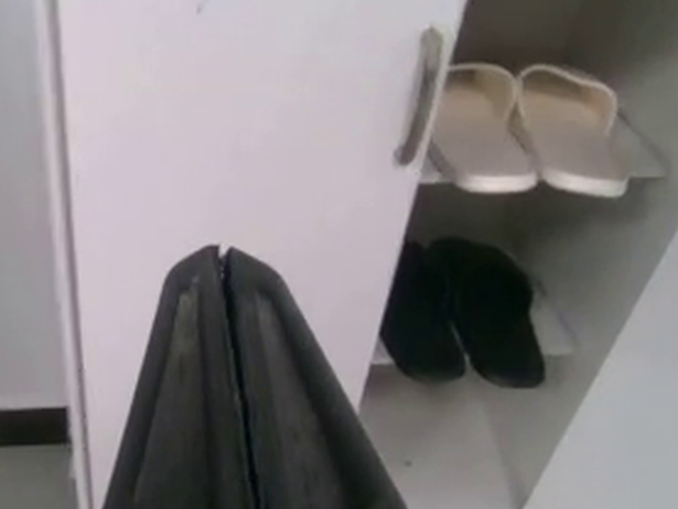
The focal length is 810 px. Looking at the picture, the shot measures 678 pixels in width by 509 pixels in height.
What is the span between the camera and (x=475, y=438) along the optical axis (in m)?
0.856

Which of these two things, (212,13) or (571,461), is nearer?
(212,13)

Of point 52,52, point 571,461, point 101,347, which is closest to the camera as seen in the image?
point 52,52

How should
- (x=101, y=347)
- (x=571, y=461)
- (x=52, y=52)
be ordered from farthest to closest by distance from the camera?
(x=571, y=461)
(x=101, y=347)
(x=52, y=52)

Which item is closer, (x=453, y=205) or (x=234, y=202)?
(x=234, y=202)

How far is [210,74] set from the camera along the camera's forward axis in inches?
17.59

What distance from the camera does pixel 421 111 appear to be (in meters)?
0.489

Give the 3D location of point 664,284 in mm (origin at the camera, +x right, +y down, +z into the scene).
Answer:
(221, 22, 622)

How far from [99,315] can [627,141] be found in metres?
0.397

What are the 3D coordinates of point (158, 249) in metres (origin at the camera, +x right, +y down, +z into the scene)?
(-0.115, -0.004, 0.504)

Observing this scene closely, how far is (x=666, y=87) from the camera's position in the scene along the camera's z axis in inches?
24.34

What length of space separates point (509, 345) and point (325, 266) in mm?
221

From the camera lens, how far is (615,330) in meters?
0.662

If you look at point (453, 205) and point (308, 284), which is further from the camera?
point (453, 205)

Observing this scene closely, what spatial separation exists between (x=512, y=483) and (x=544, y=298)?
0.189 metres

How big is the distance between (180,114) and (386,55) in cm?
11.9

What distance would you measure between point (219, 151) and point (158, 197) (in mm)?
48

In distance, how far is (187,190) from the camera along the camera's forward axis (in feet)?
1.591

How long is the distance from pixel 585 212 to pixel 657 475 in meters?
0.218

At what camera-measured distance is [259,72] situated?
455 millimetres

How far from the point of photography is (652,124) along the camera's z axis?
634 millimetres

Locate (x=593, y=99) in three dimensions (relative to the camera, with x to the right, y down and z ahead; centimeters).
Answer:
(17.8, -11.1, 64.4)

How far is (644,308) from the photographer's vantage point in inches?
25.09
